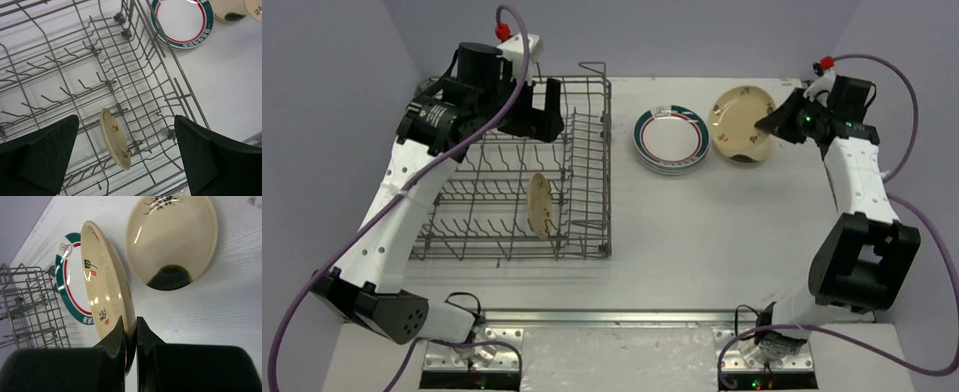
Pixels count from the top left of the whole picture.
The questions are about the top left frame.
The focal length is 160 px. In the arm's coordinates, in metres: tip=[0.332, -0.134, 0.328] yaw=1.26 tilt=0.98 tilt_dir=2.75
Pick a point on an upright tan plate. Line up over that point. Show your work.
Upright tan plate: pixel (115, 139)
Where the gripper would land: (116, 115)
Gap right in the image ~ -0.003 m
Gap up in the image ~ -0.059 m
Image right, in the arm's axes = (cos(yaw), sin(yaw)) = (cos(1.26), sin(1.26)) = (0.306, 0.952)
Image up, in the arm's axes = (-sin(yaw), cos(yaw)) = (-0.952, 0.306)
Move = gap right * image right + gap up * image up = -0.003 * (0.306, 0.952) + (-0.059) * (-0.952, 0.306) = (0.055, -0.021) m
Goal = tip + move = (0.332, -0.134) + (0.055, -0.021) = (0.387, -0.155) m
Distance to move = sqrt(0.055**2 + (-0.021)**2) = 0.059 m
Already lined up (within 0.02 m)? 0.059 >= 0.02, so no
